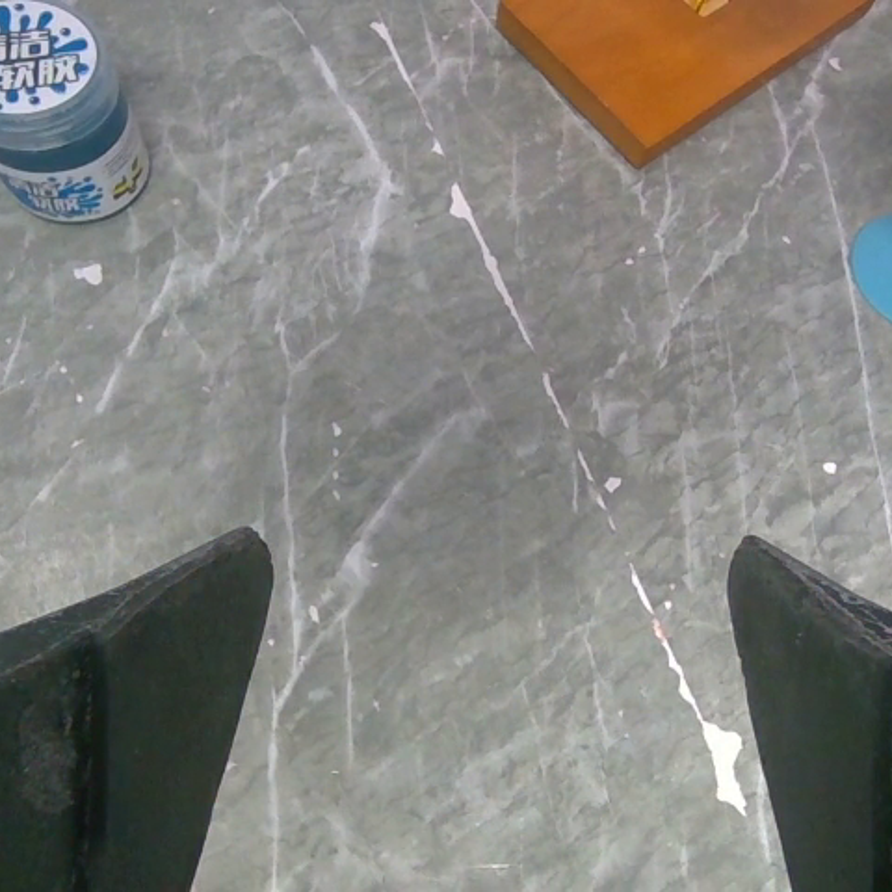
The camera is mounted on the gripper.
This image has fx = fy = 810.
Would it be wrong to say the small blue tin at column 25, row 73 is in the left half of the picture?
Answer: No.
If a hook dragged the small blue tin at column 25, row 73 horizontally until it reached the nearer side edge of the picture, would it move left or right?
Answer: Left.
